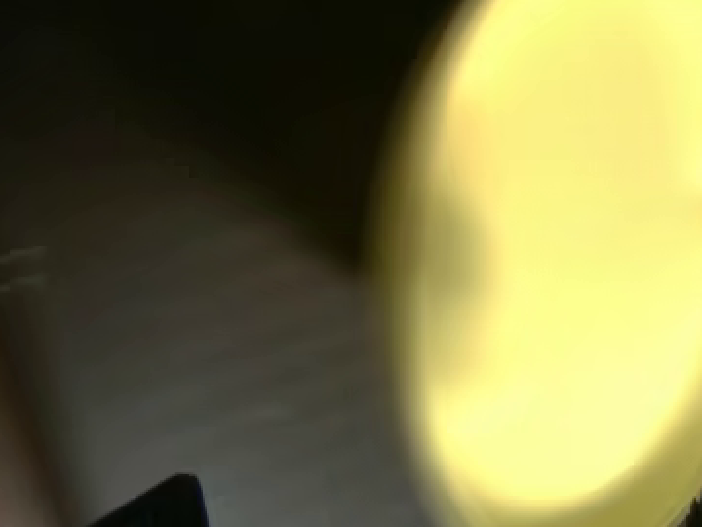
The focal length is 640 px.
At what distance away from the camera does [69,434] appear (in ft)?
0.821

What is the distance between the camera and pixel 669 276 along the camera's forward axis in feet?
0.716

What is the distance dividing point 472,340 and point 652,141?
0.314 ft

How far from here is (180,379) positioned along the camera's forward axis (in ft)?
0.868

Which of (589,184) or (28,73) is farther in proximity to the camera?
(28,73)

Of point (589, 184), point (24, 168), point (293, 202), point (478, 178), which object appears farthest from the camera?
point (293, 202)

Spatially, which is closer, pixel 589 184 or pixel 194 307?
pixel 589 184

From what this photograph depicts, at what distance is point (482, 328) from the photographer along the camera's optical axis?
183 mm

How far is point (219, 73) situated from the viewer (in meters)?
0.279

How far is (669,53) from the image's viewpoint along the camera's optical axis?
0.201 metres

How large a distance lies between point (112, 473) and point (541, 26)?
0.721 feet

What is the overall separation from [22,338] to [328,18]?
0.599 ft

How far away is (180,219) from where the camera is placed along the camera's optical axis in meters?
0.269

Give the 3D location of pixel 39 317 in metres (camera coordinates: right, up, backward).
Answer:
(-0.112, -0.020, -0.251)

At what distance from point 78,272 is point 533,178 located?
173mm

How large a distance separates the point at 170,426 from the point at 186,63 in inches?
5.78

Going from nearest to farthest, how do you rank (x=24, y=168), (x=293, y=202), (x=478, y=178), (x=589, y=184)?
1. (x=478, y=178)
2. (x=589, y=184)
3. (x=24, y=168)
4. (x=293, y=202)

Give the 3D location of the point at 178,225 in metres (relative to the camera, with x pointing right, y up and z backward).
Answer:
(-0.068, 0.015, -0.269)

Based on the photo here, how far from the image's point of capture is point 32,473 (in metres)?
0.246

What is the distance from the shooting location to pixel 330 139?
0.293 meters

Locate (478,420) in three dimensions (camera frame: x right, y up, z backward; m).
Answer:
(0.039, -0.047, -0.186)

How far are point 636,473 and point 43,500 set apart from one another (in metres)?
0.217

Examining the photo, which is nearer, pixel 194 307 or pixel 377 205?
pixel 194 307
